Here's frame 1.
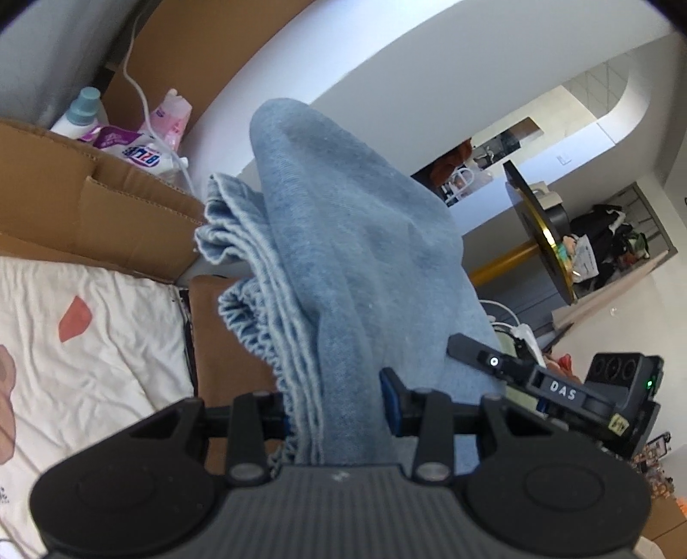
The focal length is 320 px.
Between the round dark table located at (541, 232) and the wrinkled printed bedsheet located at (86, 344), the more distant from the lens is the round dark table.
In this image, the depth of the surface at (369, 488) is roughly 54 millimeters.
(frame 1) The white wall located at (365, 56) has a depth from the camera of 285 millimeters.
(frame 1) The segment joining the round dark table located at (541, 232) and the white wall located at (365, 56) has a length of 839 millimeters.
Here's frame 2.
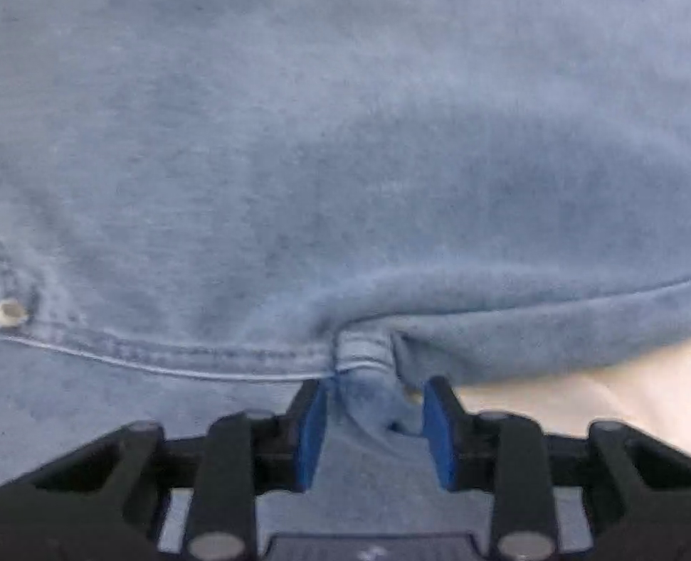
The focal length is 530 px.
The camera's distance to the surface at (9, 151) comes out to 193 millimeters.
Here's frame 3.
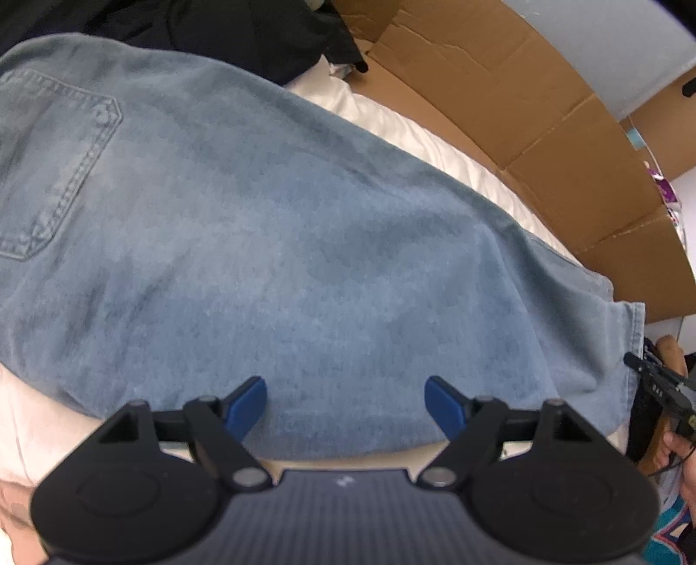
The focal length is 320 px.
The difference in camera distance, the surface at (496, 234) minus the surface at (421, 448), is 115 millimeters.
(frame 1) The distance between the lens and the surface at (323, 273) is 119 millimeters.
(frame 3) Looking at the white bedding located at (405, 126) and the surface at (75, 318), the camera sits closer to the surface at (75, 318).
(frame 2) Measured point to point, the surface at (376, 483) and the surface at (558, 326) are 91 millimeters apart.
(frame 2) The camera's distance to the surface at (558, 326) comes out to 189 millimeters.
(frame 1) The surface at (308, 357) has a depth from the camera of 114 millimeters.
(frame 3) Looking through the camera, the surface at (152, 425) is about 74 millimeters away.
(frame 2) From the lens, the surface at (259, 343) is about 189 millimeters away.
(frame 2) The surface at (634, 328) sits 191 millimeters from the camera.
